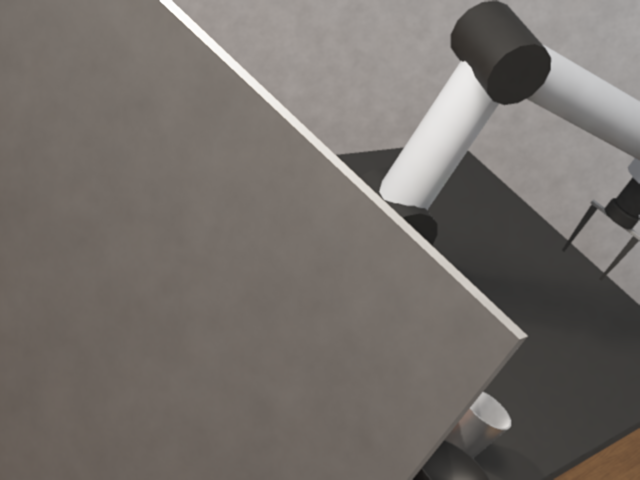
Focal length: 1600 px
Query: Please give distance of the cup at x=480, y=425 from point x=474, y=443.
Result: approx 0.04 m
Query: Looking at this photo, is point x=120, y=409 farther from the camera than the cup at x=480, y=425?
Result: No
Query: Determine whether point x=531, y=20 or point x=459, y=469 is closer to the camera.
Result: Should be point x=459, y=469.
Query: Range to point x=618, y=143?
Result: Maybe 2.60 m.
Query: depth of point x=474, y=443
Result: Maybe 2.32 m.
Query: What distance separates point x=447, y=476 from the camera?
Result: Looks like 2.25 m.
